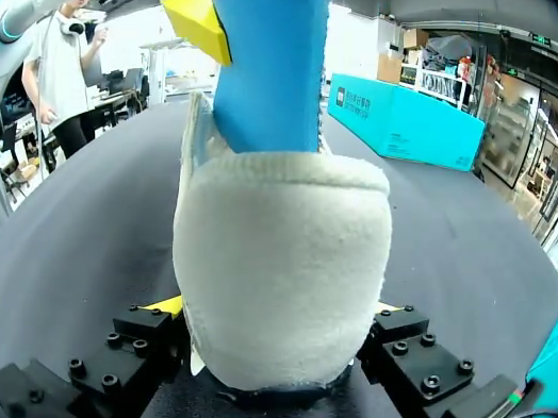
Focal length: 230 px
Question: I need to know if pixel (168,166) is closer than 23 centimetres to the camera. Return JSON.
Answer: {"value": false}

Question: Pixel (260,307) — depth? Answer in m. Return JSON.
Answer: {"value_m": 0.055}

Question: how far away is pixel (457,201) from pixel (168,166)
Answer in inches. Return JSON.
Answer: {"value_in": 17.8}

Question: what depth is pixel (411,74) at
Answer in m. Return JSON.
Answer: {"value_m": 3.153}

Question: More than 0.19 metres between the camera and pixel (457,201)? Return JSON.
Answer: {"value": true}

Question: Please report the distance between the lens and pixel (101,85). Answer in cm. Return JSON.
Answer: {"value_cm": 298.9}

